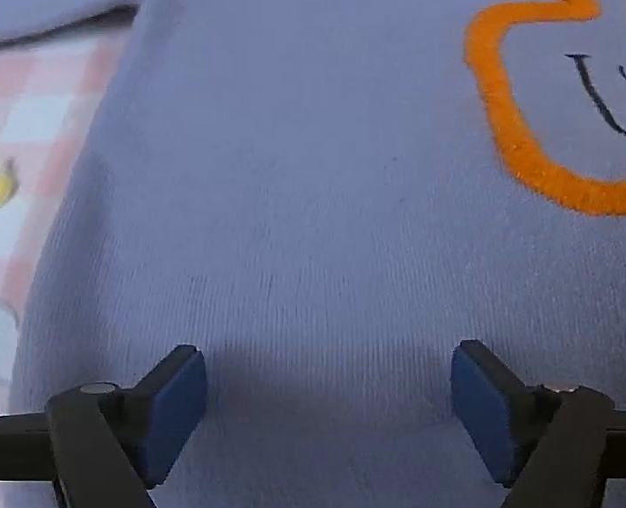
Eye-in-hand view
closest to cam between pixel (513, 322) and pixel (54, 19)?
Pixel (513, 322)

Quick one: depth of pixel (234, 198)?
19.9 cm

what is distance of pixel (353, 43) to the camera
23.8 cm

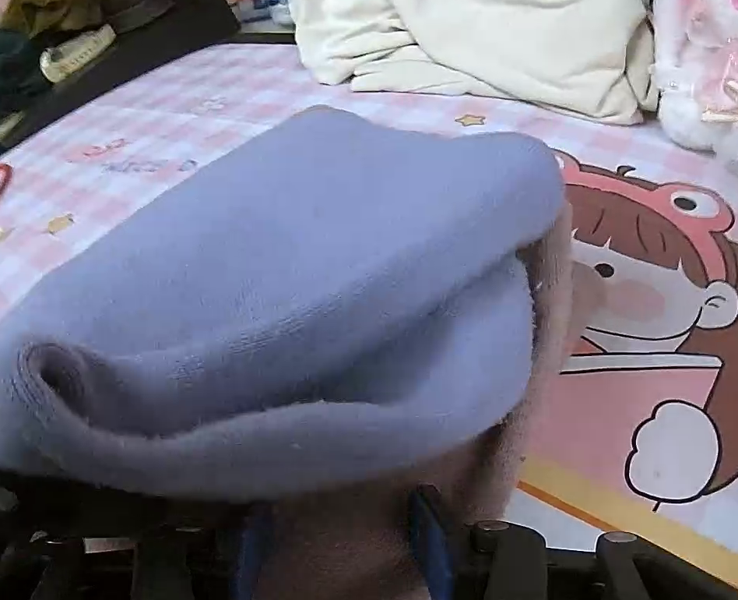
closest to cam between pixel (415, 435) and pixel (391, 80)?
Pixel (415, 435)

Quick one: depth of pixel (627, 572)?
7.1 cm

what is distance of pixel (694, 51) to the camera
29.9 cm

